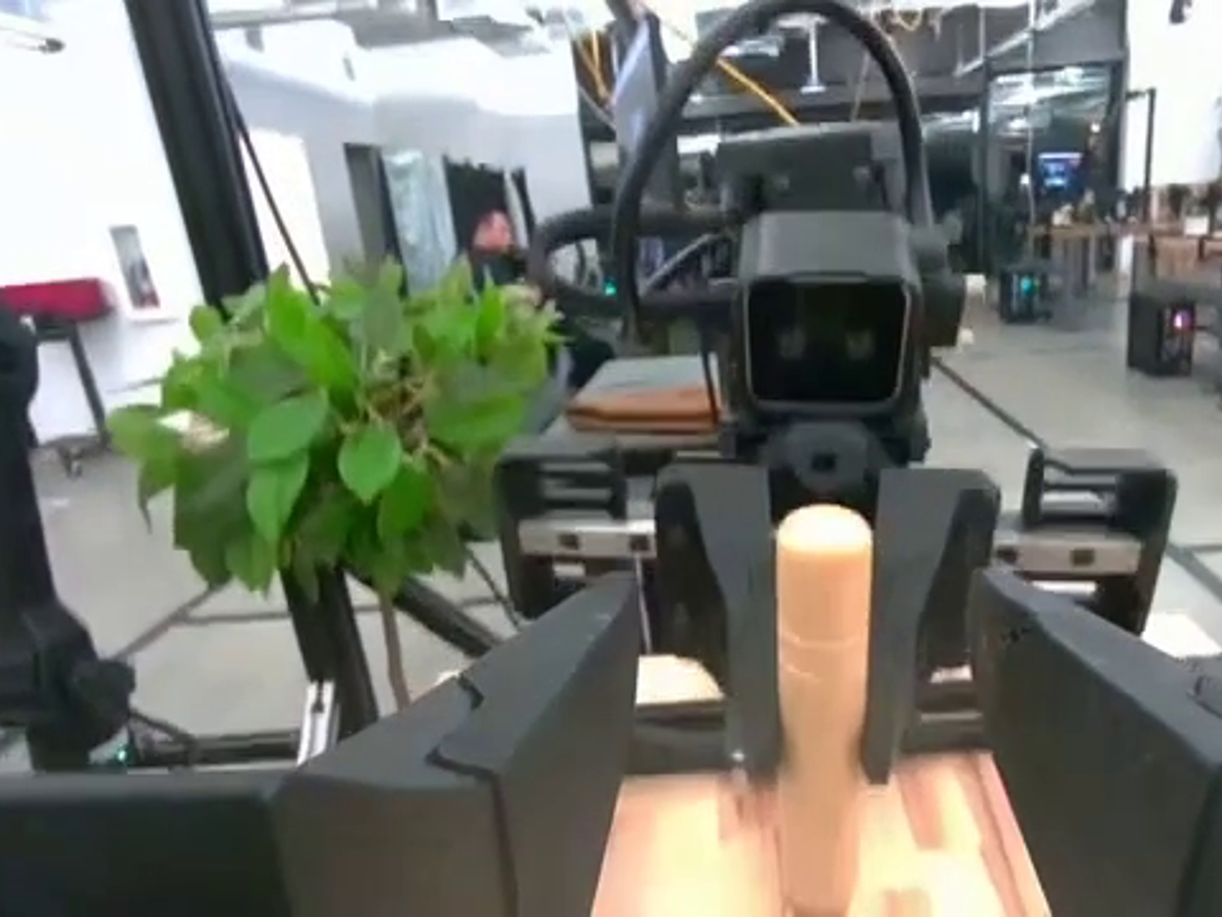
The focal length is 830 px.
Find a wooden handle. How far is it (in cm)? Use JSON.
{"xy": [826, 538], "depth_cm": 14.0}
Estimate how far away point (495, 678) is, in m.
0.072
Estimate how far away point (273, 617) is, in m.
2.963
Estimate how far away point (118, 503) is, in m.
4.373
